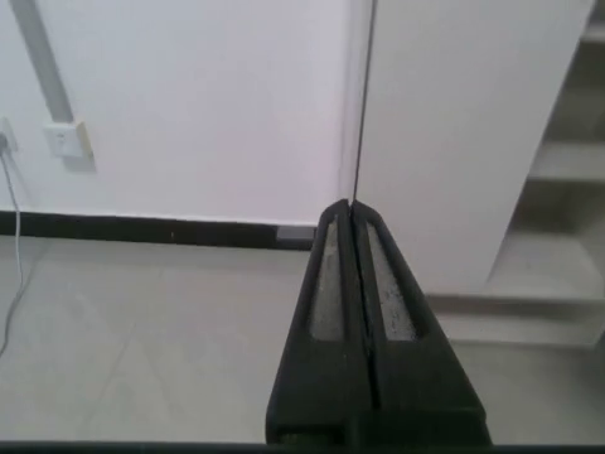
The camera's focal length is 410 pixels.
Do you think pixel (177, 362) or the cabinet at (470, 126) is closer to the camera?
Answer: The cabinet at (470, 126).
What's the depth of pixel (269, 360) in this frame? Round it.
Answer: 0.69 metres.
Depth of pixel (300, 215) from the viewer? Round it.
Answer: 0.84 metres.
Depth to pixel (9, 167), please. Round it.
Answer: 0.82 metres.
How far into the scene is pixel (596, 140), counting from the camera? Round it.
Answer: 0.66 metres.
